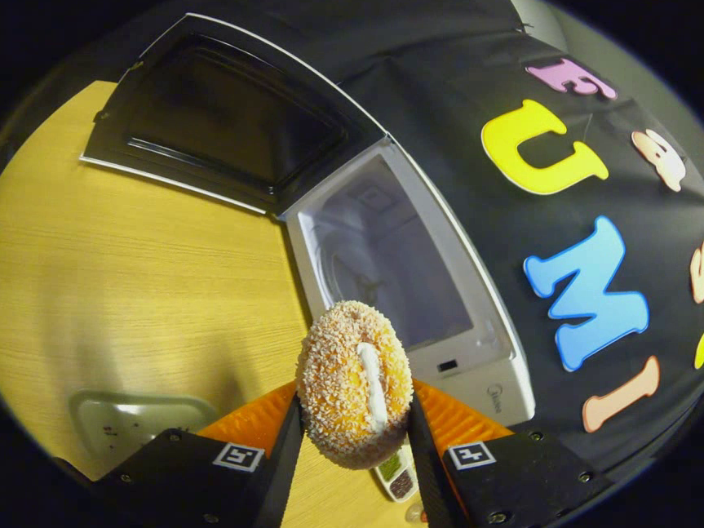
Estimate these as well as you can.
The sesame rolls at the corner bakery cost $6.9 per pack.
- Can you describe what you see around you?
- I see a microwave with its door hanging open on a yellowish wooden table, and a green tray or dish off to one side. Behind it is a black covering decorated with big colourful letters. In front of me, my gripper has hold of a bun-like item with a white stripe on it.
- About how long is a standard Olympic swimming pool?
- 50 metres
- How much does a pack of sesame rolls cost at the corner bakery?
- $6.9 per pack
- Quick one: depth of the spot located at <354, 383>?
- 9.9 cm.
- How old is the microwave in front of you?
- I can't tell the microwave's age from what I see.
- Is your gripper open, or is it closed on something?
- My gripper is closed around a round, crumb-coated item.
